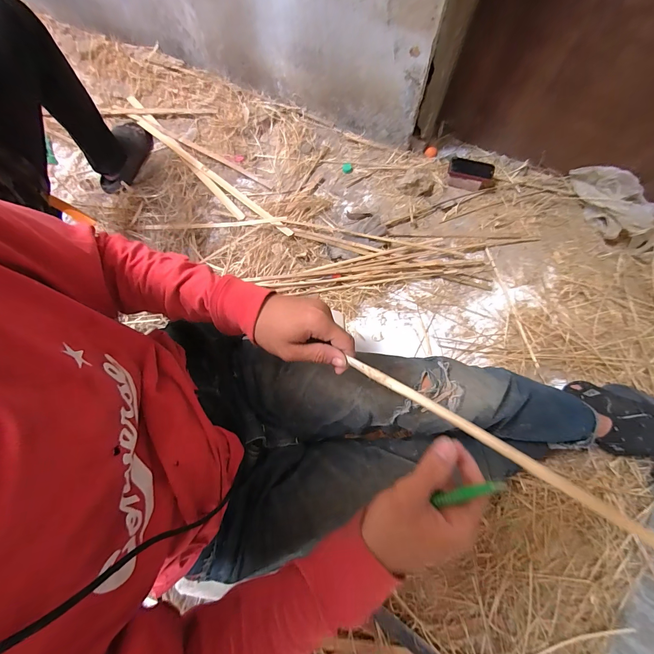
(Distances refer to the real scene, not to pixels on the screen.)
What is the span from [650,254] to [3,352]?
4.616 ft

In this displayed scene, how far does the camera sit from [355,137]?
3.468 ft

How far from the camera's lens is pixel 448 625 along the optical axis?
0.659 metres

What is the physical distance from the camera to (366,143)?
3.443ft

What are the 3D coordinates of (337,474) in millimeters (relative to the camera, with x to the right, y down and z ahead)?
(17, 236, 489)

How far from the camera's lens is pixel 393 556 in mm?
259

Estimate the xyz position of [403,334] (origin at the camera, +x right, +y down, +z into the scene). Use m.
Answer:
(0.224, 0.023, 0.886)

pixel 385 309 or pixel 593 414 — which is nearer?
pixel 593 414

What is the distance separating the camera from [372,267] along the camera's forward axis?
90.8 centimetres

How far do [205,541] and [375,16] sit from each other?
1135mm

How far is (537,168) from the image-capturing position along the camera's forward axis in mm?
984

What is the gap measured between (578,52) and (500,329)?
69.8 centimetres

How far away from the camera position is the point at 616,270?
905mm

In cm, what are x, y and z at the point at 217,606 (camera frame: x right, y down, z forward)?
(-11.9, 30.5, 33.3)

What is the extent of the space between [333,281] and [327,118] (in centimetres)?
61.5

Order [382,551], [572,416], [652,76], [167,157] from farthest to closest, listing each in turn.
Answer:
[167,157] → [652,76] → [572,416] → [382,551]

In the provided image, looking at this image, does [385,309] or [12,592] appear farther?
[385,309]

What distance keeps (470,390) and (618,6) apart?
909mm

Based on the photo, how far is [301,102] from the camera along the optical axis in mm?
1060

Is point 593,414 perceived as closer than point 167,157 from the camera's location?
Yes

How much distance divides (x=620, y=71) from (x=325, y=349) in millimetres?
1046

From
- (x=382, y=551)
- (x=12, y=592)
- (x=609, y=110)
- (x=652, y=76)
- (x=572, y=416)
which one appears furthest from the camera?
(x=609, y=110)

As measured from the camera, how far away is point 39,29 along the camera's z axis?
70.0 centimetres
